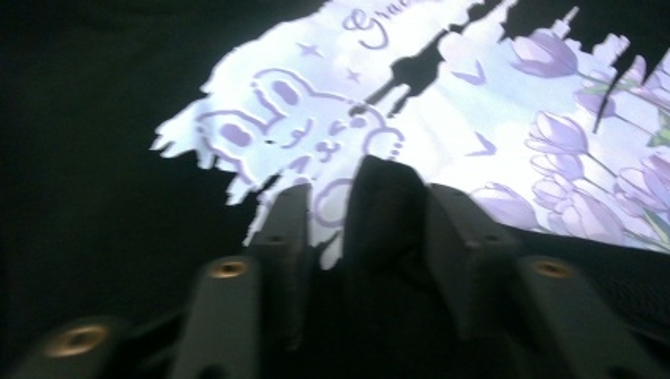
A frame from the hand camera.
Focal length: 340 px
| depth of pixel (244, 146) (mm) | 130 |
| direct distance pixel (244, 146)–pixel (594, 45) (mm) | 181 |
| distance from camera to pixel (468, 81) (mm) | 154 |
